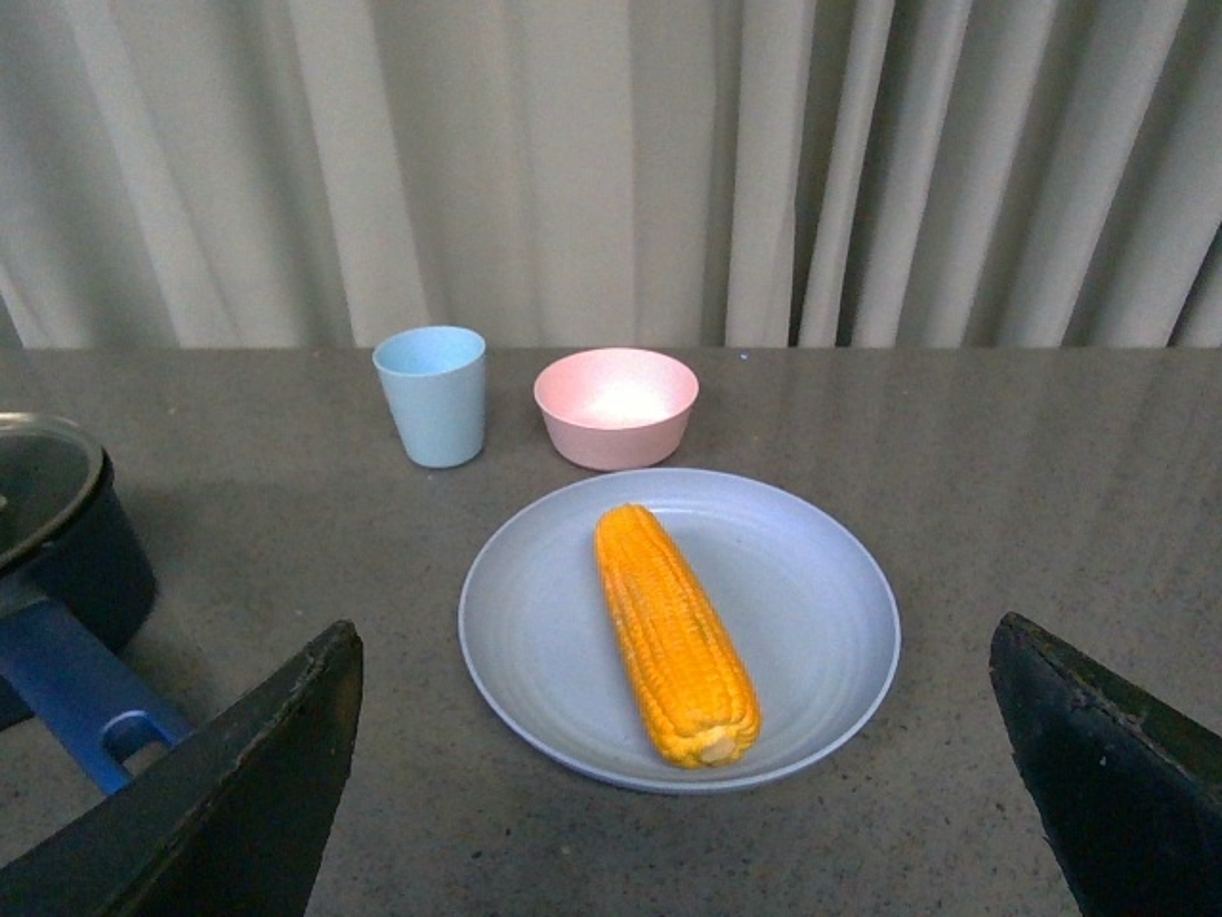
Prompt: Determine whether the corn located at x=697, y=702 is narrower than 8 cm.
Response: yes

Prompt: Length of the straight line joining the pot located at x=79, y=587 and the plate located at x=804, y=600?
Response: 37.7 cm

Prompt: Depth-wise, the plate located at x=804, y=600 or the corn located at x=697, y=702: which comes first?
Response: the corn

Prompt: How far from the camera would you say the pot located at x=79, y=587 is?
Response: 37.4 cm

